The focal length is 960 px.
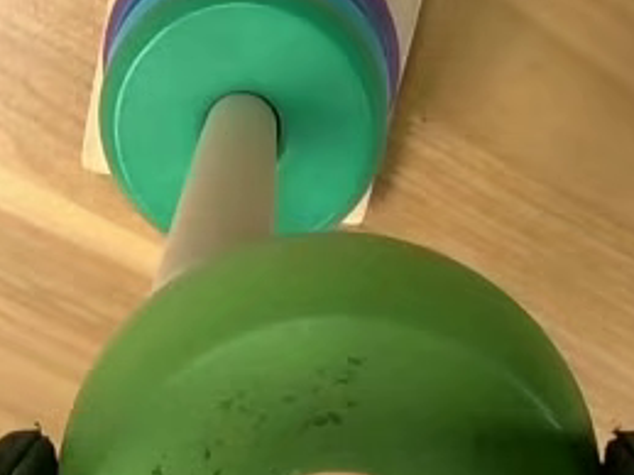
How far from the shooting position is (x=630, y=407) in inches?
12.99

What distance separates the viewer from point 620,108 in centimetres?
29.0

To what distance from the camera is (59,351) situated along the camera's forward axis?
31.4cm

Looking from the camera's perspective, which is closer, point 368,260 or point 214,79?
point 368,260

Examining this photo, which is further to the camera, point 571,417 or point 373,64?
point 373,64

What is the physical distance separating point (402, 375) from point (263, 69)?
0.12 meters

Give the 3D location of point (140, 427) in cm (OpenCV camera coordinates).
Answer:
(-1.5, 1.6, 8.4)

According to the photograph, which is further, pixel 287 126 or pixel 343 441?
pixel 287 126

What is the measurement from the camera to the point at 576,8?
0.28 metres

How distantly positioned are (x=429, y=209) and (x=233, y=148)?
5.73 inches

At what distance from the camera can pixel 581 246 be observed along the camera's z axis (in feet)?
1.01

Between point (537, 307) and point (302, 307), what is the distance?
9.55 inches

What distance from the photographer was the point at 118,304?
0.31m

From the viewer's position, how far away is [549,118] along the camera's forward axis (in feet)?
0.95

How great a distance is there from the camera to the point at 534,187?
299 mm

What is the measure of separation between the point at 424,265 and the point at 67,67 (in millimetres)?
214

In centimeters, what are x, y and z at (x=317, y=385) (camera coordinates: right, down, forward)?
(0.0, 1.2, 8.3)
